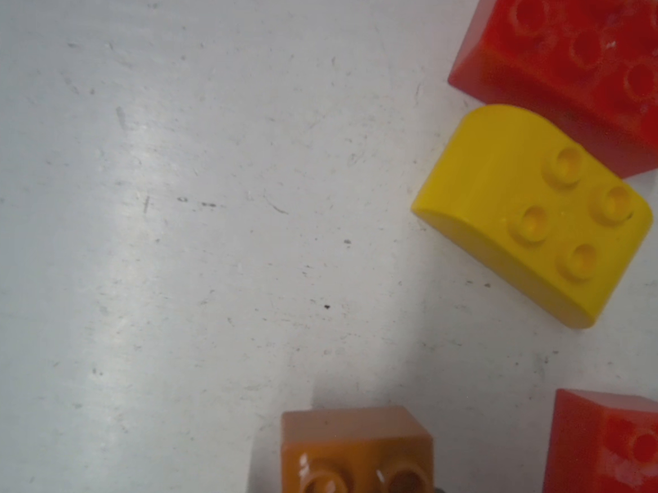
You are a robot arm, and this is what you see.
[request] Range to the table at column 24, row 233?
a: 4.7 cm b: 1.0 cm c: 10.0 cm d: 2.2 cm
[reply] c: 10.0 cm
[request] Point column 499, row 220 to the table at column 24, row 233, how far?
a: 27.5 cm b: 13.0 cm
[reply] b: 13.0 cm
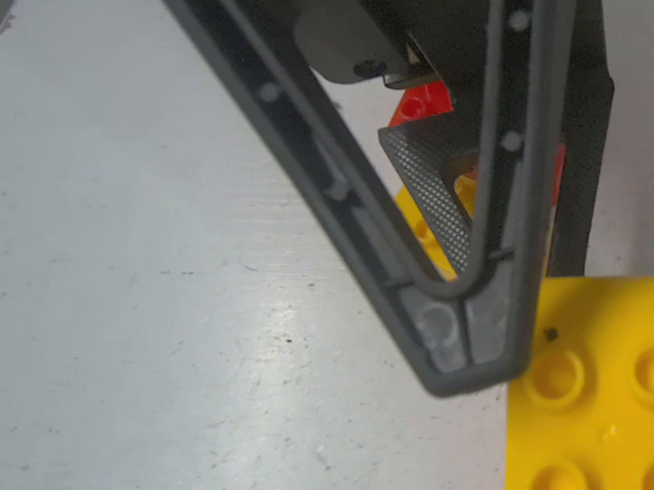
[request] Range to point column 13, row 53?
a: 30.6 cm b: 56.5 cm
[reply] a: 30.6 cm
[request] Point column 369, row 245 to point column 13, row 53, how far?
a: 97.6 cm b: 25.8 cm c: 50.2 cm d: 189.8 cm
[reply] b: 25.8 cm
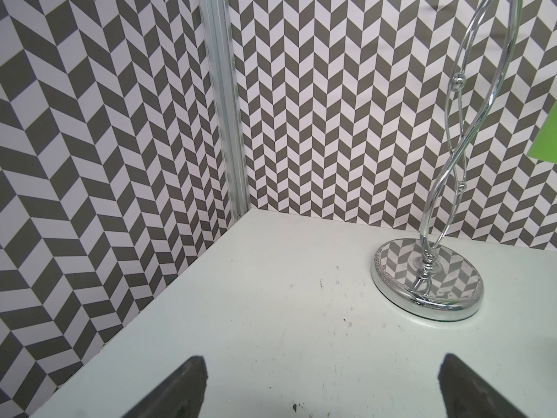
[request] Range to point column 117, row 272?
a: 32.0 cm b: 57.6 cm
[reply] a: 32.0 cm
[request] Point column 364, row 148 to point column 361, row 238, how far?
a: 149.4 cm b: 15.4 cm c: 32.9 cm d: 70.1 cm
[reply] b: 15.4 cm
